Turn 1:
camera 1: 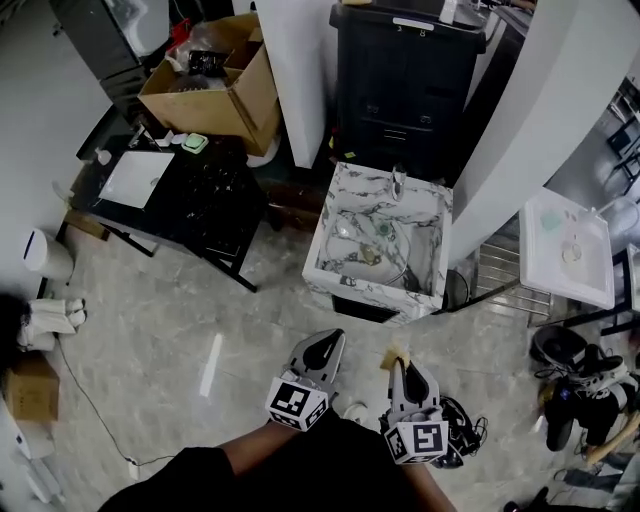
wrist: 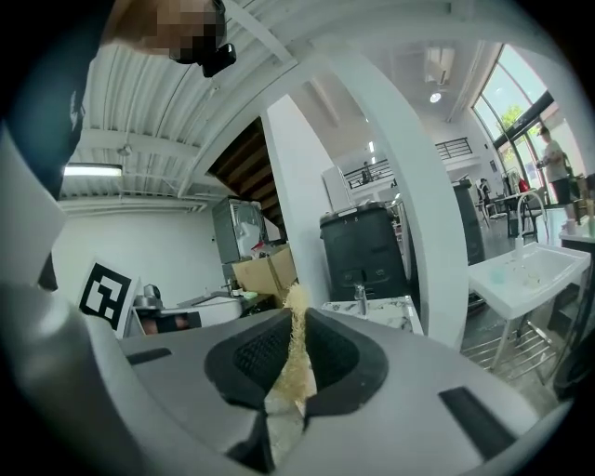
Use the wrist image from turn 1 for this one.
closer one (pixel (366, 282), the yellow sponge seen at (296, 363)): the yellow sponge seen at (296, 363)
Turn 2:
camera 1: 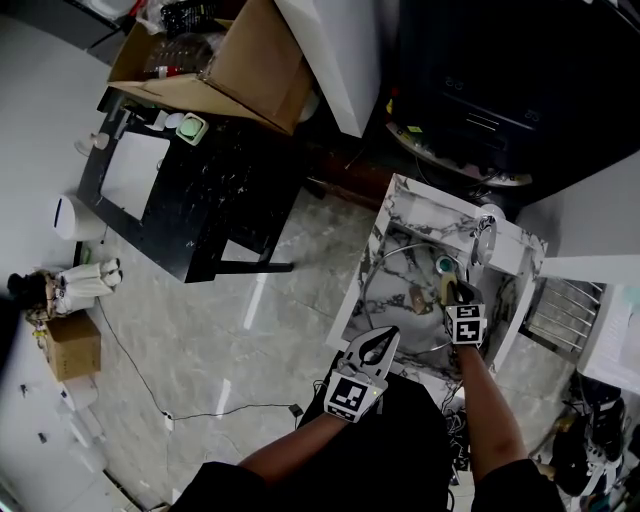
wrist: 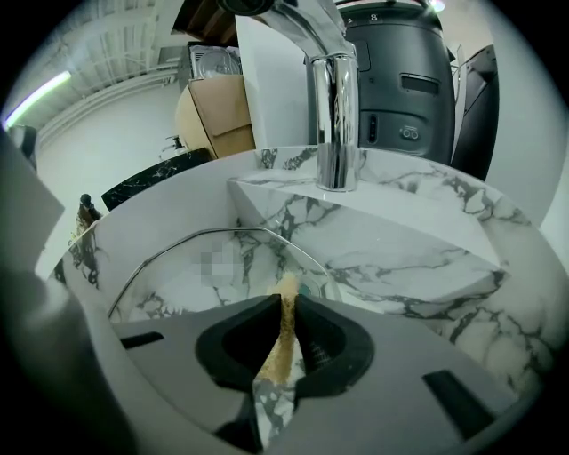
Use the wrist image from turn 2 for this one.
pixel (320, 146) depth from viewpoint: 126 mm
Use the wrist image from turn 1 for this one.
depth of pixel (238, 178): 2183 mm
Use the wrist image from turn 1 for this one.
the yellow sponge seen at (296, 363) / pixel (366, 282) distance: 971 mm
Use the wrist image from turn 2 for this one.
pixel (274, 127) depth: 533 mm
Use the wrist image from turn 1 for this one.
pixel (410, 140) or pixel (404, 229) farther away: pixel (404, 229)
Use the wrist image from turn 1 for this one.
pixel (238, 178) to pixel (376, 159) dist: 5320 mm
